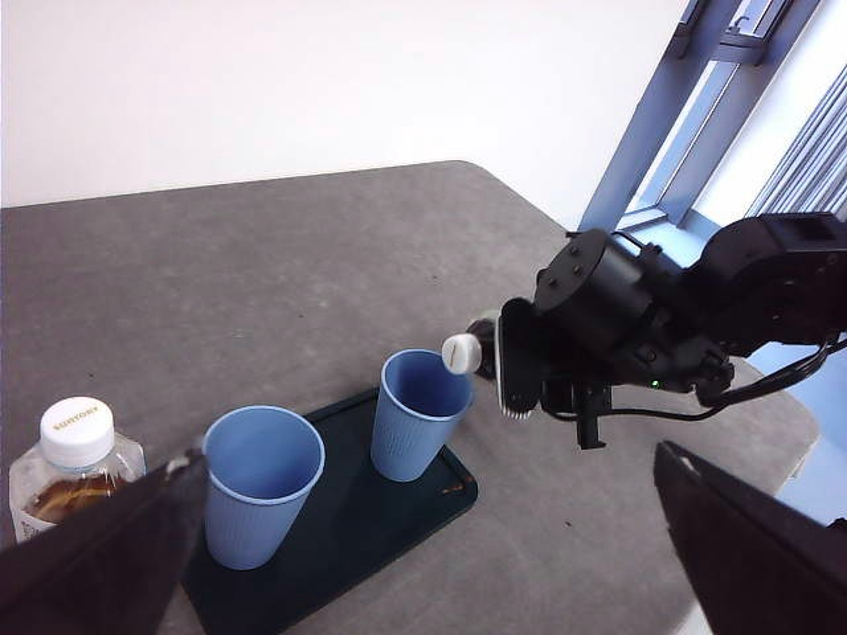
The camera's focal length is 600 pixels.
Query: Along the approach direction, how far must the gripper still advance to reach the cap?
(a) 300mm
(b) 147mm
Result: a
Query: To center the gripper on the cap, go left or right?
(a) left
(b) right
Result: b
